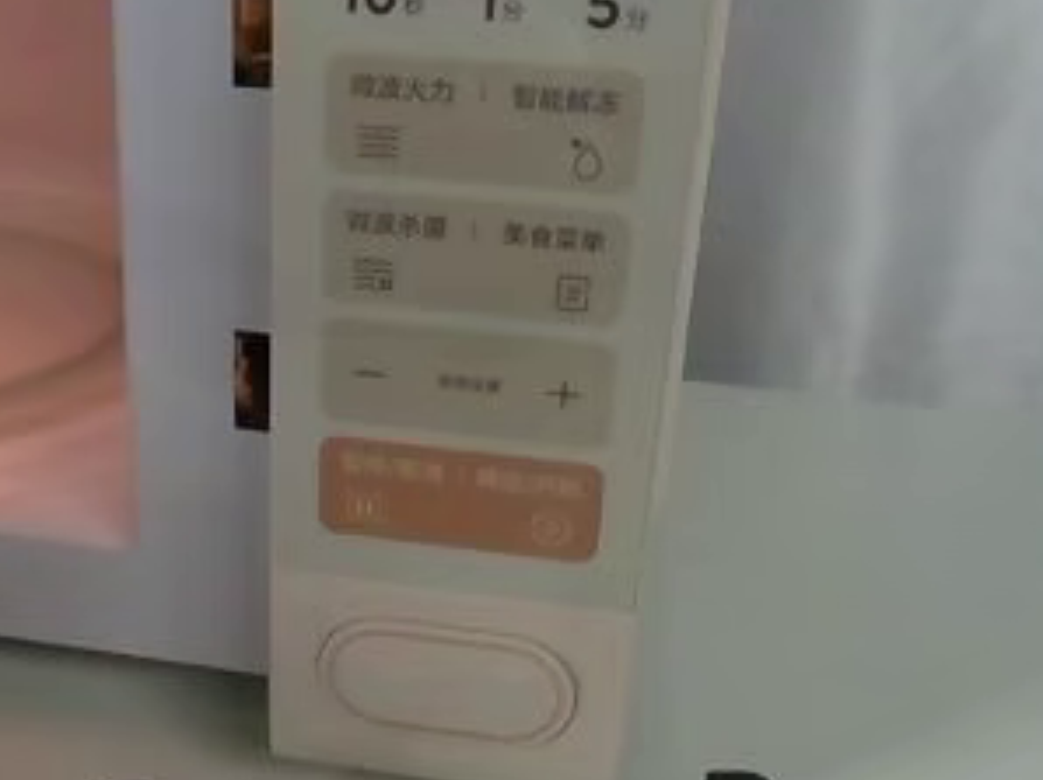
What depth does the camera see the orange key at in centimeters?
29
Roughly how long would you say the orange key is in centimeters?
6
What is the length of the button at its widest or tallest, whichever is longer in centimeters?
6
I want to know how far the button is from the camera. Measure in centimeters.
31
